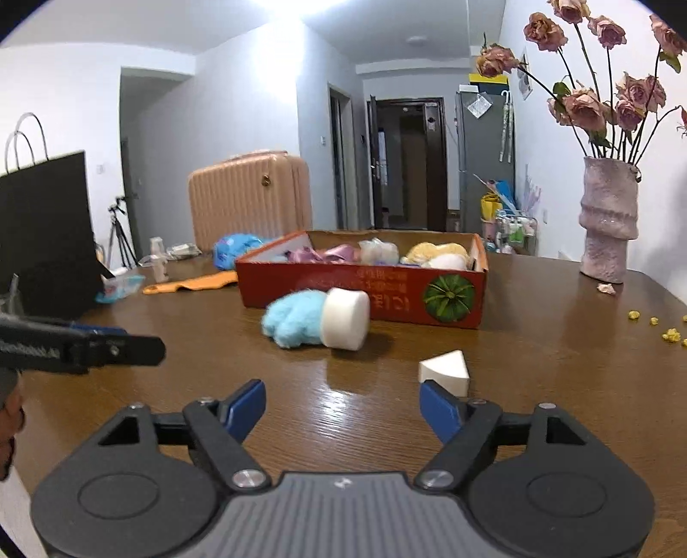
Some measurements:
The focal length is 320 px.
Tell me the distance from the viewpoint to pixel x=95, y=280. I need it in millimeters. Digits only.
520
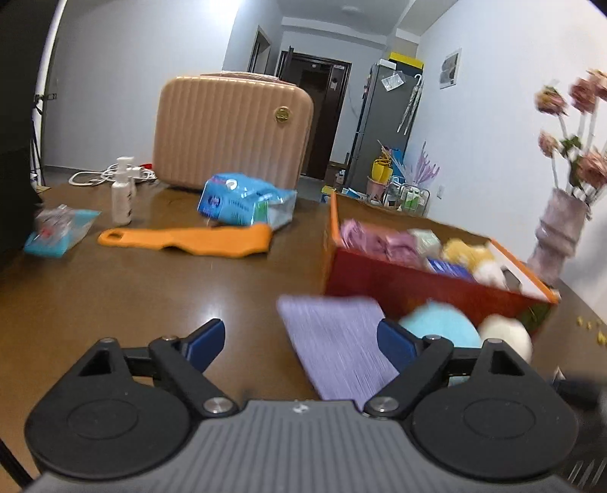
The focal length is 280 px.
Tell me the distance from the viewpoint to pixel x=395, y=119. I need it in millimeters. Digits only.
2689
